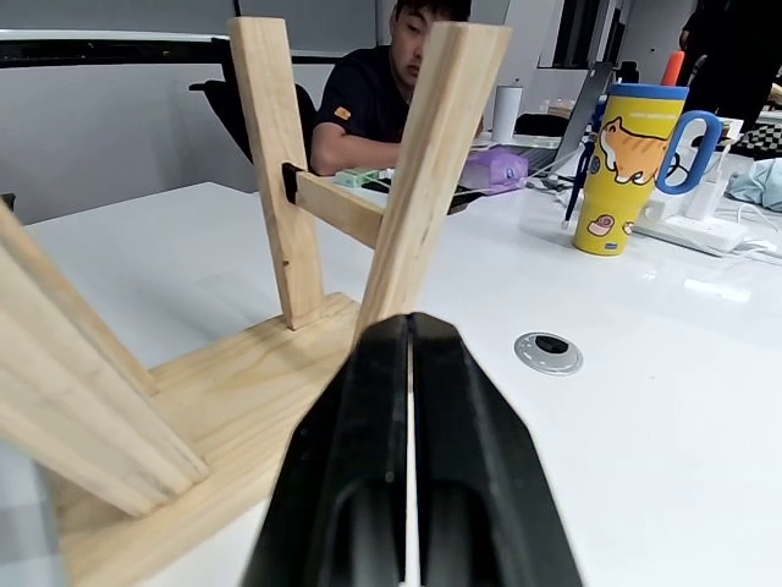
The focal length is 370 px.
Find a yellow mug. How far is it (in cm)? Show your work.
Pixel: (639, 137)
Edges: (592, 158), (695, 186)
Size in pixels = √((695 − 592)² + (186 − 158)²) = 107 px
Actual size ≈ 13.5 cm
Distance from the camera = focal length × actual size ÷ size in pixels = 370 × 13.5 ÷ 107 = 46.7 cm
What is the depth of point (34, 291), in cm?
10.3
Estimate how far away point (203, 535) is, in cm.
19.3
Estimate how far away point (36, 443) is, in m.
0.121
